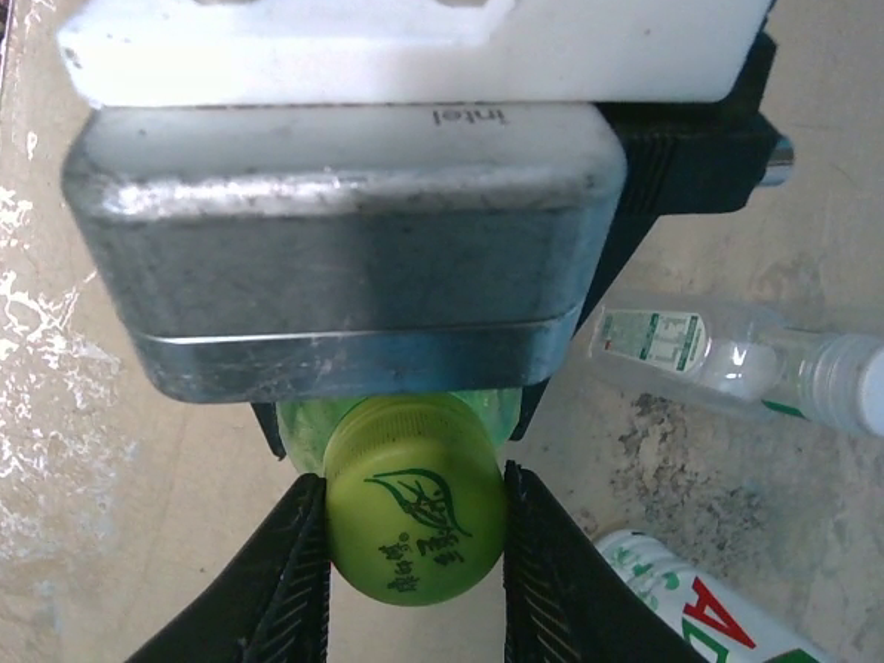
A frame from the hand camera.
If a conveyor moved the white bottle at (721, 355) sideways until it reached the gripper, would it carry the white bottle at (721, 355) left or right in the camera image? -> Left.
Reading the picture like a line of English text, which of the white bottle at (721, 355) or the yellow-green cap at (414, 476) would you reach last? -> The white bottle.
